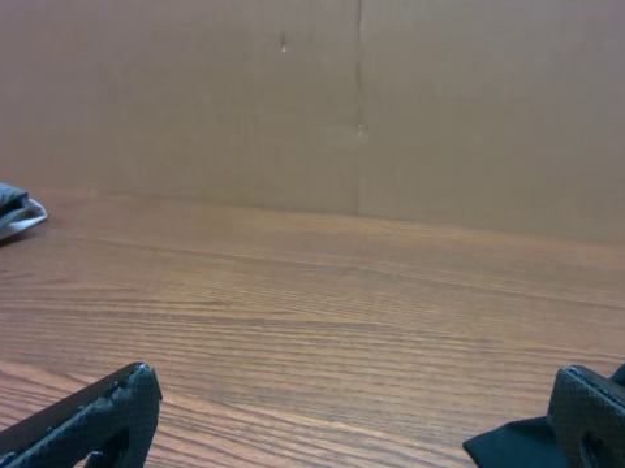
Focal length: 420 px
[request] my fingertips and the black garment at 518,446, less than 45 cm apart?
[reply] Yes
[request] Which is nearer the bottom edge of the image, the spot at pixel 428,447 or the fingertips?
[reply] The spot at pixel 428,447
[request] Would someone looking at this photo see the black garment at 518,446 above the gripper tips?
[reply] No
